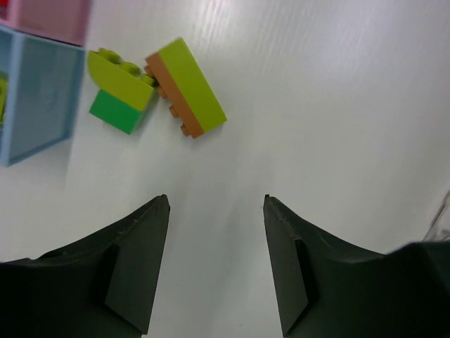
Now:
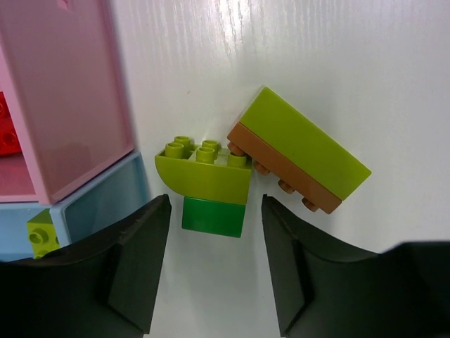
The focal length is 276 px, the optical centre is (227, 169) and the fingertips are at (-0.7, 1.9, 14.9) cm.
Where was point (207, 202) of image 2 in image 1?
[115, 99]
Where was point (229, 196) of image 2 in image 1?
[133, 101]
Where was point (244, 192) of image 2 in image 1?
[144, 103]
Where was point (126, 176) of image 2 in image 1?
[70, 56]
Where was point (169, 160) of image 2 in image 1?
[99, 57]
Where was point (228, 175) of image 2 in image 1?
[138, 86]
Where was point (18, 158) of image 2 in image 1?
out of view
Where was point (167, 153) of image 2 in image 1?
[100, 53]
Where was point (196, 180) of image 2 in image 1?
[113, 80]
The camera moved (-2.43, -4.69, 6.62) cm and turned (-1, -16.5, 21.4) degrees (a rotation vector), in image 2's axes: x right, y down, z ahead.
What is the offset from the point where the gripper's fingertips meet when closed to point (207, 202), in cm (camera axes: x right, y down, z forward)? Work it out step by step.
Match in image 1: (115, 99)
Lens distortion: small
Corrected for the turn = (115, 99) rotated by (1, 16.5, -21.4) degrees = (181, 128)
Parallax in y = 128 − 202 = -74 px
Pixels from centre = 128 − 169 = -41 px
Depth = (focal length × move down − pixels from centre × move ahead) / parallax = (276 × (-4.69) − (-41) × 6.62) / (-74) = (-1294.44 − (-271.42)) / (-74) = -1023.02 / (-74) = 13.8 cm
Right of the camera = (x − centre x) × depth / focal length = (207 − 227) × 13.8 / 276 = -1.0 cm
Down from the camera = (y − centre y) × depth / focal length = (202 − 169) × 13.8 / 276 = 1.7 cm
From the fingertips = (right, down, depth) − fingertips = (-1.0, 1.7, 13.8) − (-0.7, 1.9, 14.9) = (-0.3, -0.2, -1.1) cm
Would the fingertips close on that exact spot? yes
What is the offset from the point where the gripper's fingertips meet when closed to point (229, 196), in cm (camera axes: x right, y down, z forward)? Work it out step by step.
Match in image 1: (133, 101)
Lens distortion: small
Corrected for the turn = (133, 101) rotated by (1, 16.5, -21.4) degrees = (196, 123)
Parallax in y = 123 − 196 = -73 px
Pixels from centre = 123 − 169 = -46 px
Depth = (focal length × move down − pixels from centre × move ahead) / parallax = (276 × (-4.69) − (-46) × 6.62) / (-73) = (-1294.44 − (-304.52)) / (-73) = -989.92 / (-73) = 13.6 cm
Right of the camera = (x − centre x) × depth / focal length = (229 − 227) × 13.6 / 276 = 0.1 cm
Down from the camera = (y − centre y) × depth / focal length = (196 − 169) × 13.6 / 276 = 1.3 cm
From the fingertips = (right, down, depth) − fingertips = (0.1, 1.3, 13.6) − (-0.7, 1.9, 14.9) = (0.8, -0.6, -1.3) cm
Would the fingertips close on that exact spot? maybe
